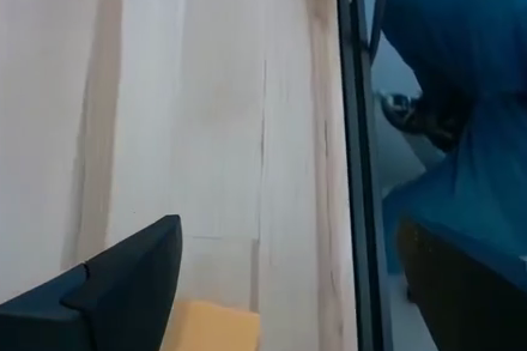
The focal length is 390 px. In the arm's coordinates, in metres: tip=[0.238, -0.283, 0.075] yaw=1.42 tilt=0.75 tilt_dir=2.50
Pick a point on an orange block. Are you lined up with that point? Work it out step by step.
Orange block: pixel (211, 336)
Where the gripper would land if it went straight down: (205, 251)
Error right in the picture ≈ -0.005 m
Error up in the picture ≈ -0.033 m
Picture right, in the arm's axes = (cos(yaw), sin(yaw)) = (cos(1.42), sin(1.42)) = (0.150, 0.989)
Picture up, in the arm's axes = (-sin(yaw), cos(yaw)) = (-0.989, 0.150)
Move = error right × picture right + error up × picture up = -0.005 × (0.150, 0.989) + (-0.033) × (-0.989, 0.150) = (0.032, -0.010) m
Goal = tip + move = (0.238, -0.283) + (0.032, -0.010) = (0.270, -0.293) m
Distance to move = √(0.032² + (-0.010)²) = 0.034 m
Lined up (within 0.02 m)? 0.034 ≥ 0.02, so no
